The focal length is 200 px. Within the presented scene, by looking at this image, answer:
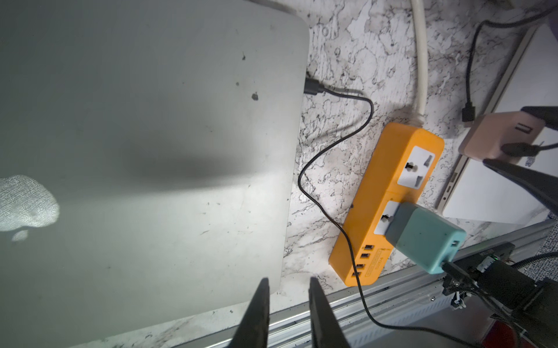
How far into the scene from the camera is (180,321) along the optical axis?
0.571 ft

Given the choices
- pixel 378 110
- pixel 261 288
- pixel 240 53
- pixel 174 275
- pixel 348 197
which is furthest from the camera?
pixel 348 197

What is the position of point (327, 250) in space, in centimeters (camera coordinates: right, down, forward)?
(4.8, 7.6, 21.4)

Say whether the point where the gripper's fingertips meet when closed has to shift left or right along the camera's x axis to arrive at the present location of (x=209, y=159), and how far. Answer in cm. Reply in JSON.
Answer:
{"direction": "left", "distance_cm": 4.7}

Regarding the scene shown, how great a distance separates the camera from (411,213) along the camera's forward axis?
0.171m

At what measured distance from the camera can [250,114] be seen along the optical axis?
0.122 m

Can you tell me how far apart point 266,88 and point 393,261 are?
0.278 metres

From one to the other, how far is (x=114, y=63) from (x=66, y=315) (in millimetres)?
149

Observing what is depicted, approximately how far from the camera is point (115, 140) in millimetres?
102

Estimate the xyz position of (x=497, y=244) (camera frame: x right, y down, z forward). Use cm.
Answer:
(41.9, 12.5, 38.2)

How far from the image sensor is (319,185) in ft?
0.584

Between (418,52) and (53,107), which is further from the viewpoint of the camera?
(418,52)

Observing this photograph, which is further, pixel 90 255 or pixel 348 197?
pixel 348 197

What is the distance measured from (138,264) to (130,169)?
0.208ft

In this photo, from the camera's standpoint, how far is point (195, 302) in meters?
0.158

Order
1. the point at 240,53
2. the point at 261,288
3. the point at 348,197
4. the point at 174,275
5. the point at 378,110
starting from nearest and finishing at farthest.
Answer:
the point at 261,288
the point at 240,53
the point at 174,275
the point at 378,110
the point at 348,197

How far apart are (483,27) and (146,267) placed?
342mm

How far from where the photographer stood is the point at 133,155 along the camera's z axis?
0.352 ft

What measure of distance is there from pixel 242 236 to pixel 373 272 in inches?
5.80

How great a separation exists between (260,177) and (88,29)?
10.7 centimetres

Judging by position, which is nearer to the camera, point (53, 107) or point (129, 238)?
point (53, 107)

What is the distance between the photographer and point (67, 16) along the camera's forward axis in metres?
0.082

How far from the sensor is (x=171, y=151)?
0.113m

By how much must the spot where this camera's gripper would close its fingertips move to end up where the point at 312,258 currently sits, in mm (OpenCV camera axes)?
(30, 32, 114)

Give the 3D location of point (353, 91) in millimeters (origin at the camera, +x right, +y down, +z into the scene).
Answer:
(56, -64, 157)

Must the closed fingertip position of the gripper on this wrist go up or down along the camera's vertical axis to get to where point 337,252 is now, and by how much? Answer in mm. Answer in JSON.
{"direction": "down", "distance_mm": 25}

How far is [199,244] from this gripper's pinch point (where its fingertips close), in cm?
7.6
